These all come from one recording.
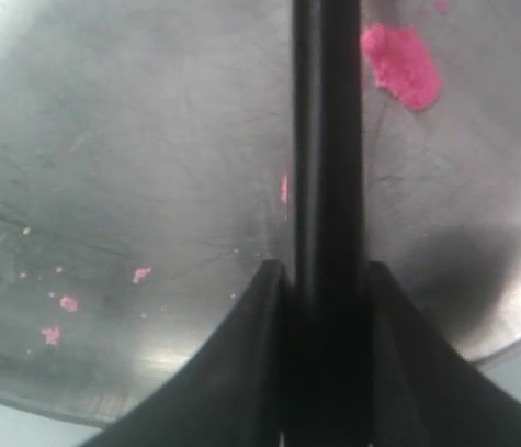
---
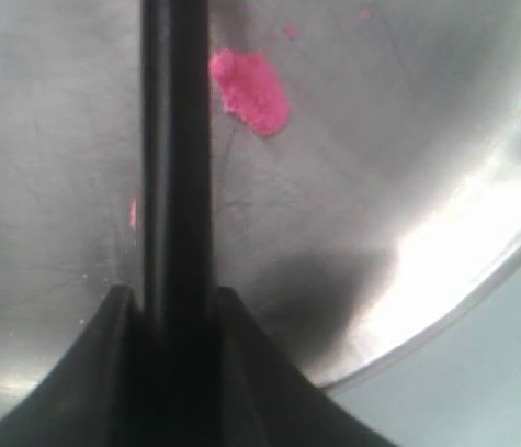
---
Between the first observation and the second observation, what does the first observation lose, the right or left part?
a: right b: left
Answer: a
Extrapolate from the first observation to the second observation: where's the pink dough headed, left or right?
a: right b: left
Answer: b
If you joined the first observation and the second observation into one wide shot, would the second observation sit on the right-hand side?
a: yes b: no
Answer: a
